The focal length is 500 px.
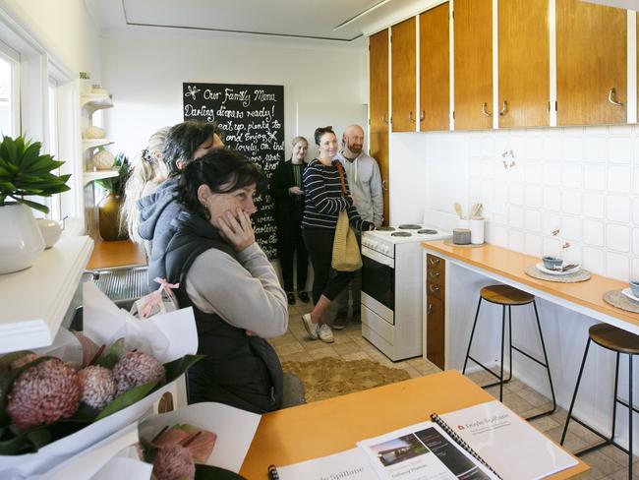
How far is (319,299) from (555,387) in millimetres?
1838

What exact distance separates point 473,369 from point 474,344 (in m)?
0.17

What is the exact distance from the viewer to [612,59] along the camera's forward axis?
83.7 inches

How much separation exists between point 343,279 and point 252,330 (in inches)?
101

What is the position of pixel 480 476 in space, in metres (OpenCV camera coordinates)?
(0.35, 0.51, 1.08)

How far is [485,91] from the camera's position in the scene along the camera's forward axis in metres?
2.93

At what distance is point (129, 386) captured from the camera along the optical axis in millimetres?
738

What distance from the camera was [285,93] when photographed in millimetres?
4953

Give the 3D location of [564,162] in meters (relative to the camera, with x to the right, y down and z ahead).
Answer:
(1.38, -0.43, 2.80)

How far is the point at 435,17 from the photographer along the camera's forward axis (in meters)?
3.33

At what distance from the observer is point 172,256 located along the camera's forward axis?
1.41 meters

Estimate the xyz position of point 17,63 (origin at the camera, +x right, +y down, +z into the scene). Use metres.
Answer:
(-1.20, -0.70, 1.97)

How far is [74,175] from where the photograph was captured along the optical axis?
113 inches

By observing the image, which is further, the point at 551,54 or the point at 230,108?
the point at 230,108

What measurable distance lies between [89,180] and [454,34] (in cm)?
246

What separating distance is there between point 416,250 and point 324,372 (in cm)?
107

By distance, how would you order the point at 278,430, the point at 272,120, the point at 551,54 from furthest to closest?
the point at 272,120 > the point at 551,54 > the point at 278,430

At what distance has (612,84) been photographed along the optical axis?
2129 millimetres

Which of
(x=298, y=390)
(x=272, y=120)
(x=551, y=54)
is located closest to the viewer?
(x=298, y=390)

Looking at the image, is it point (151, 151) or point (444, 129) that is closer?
point (151, 151)

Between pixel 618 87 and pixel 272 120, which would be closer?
pixel 618 87

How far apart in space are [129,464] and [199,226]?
0.88 m

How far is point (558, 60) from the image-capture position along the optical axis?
94.3 inches
